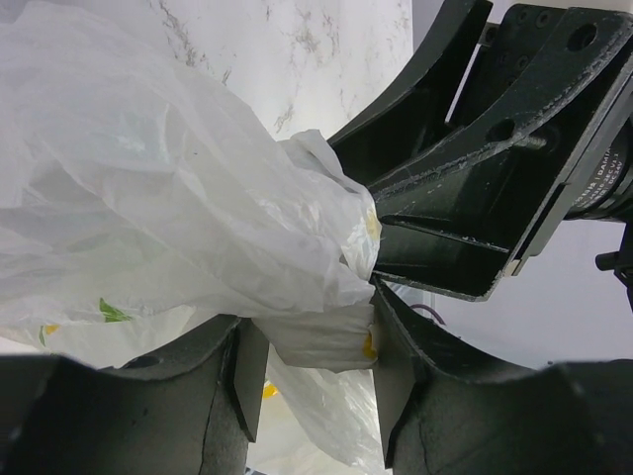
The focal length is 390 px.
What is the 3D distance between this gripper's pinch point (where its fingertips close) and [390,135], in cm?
7.4

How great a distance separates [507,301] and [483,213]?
27.35 inches

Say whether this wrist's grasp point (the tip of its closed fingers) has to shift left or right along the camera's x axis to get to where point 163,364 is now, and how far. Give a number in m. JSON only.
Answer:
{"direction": "left", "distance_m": 0.028}

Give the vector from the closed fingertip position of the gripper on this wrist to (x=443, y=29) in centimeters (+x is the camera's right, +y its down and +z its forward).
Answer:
(5.3, -10.7, 1.3)

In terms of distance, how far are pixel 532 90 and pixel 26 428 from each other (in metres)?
0.140

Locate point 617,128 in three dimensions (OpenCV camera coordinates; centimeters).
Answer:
(9.9, -3.7, 12.8)

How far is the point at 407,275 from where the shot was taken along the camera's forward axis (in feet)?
0.494

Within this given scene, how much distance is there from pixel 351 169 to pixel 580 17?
9.3cm

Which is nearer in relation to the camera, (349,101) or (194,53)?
(194,53)

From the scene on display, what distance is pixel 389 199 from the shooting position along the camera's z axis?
131mm

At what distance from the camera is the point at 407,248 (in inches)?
5.85

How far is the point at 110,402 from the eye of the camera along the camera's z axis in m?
0.043

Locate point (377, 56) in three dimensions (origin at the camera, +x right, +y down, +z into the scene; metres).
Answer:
(0.080, -0.265, 0.559)

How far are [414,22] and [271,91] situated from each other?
345mm

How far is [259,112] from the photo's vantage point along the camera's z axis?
0.416m

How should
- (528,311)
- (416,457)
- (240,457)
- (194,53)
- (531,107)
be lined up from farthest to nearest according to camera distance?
(528,311), (194,53), (531,107), (240,457), (416,457)

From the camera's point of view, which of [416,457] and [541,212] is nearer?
[416,457]

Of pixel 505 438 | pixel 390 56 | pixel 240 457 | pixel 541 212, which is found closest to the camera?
pixel 505 438

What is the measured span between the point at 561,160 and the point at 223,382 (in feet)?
0.401

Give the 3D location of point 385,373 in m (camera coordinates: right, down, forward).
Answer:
(0.018, 0.038, 0.109)

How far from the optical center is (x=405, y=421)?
8.4cm

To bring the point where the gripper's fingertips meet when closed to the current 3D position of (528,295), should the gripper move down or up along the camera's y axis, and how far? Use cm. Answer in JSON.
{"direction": "down", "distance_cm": 8.8}

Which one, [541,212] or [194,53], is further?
[194,53]

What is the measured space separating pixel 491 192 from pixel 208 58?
0.310 m

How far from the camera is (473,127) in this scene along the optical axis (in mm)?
128

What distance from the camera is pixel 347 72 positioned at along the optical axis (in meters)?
0.515

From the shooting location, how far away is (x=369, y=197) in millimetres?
128
